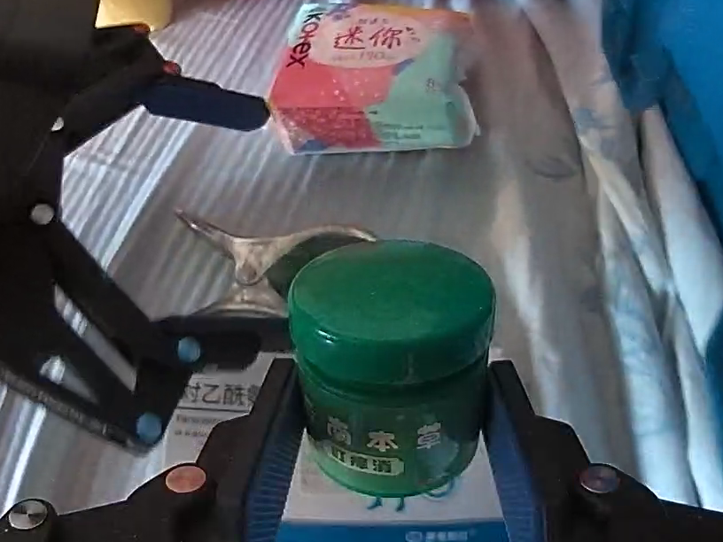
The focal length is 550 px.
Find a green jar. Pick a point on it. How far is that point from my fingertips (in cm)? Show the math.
Where the fingertips would meet: pixel (397, 381), depth: about 12.9 cm
Green jar: pixel (392, 324), depth: about 9.6 cm
Ahead = object depth - fingertip depth = 9.6 - 12.9 = -3.3 cm
Right of the fingertips: about -0.1 cm
Down from the fingertips: about -2.0 cm
Straight-line distance = sqrt(ahead^2 + right^2 + down^2) = sqrt((-3.3)^2 + (-0.1)^2 + (-2.0)^2) = 3.9 cm
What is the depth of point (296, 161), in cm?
25.5
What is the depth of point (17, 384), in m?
0.116
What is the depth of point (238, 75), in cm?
29.6
